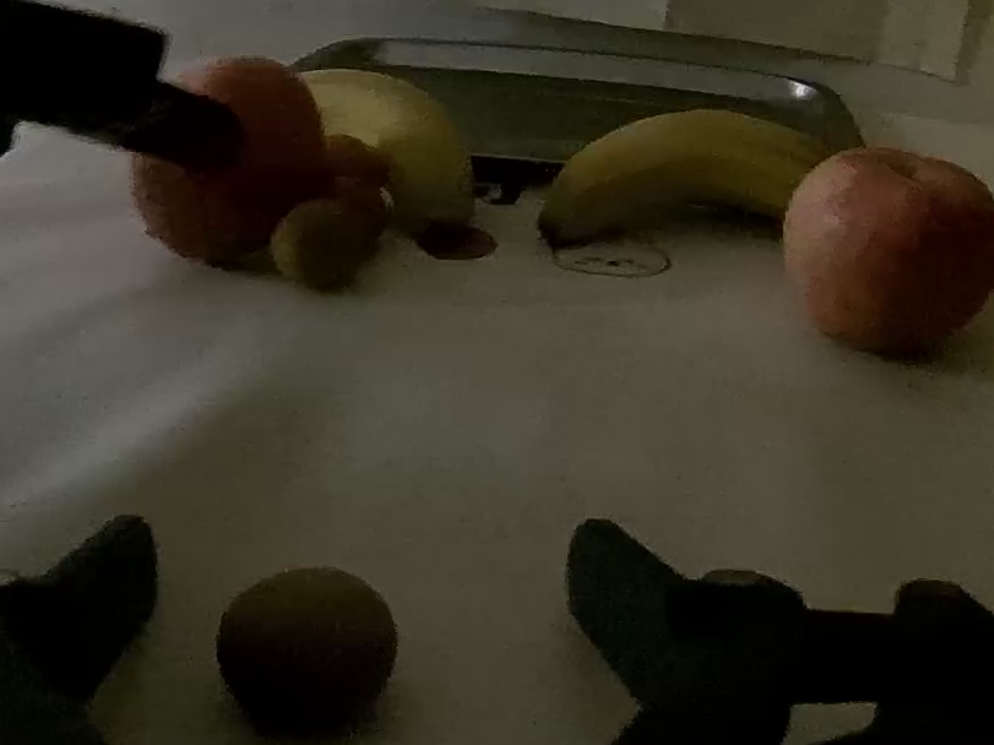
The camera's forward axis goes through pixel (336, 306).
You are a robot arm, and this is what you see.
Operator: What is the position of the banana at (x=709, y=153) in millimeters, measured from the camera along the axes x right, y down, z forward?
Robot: [128, -58, 315]
